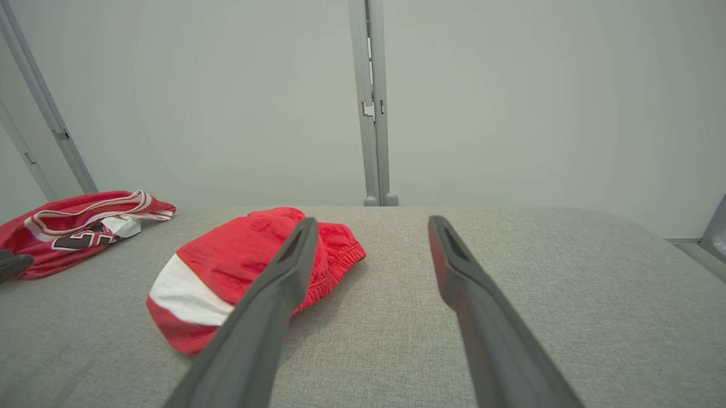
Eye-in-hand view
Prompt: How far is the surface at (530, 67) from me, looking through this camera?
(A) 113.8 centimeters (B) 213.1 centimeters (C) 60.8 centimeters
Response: C

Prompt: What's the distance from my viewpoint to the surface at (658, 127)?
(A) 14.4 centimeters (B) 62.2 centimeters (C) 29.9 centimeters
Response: B

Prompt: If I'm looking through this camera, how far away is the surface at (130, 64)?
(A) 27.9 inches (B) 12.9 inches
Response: A

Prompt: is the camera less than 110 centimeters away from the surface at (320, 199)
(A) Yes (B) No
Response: A

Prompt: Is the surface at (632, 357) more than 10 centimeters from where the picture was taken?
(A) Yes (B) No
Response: A

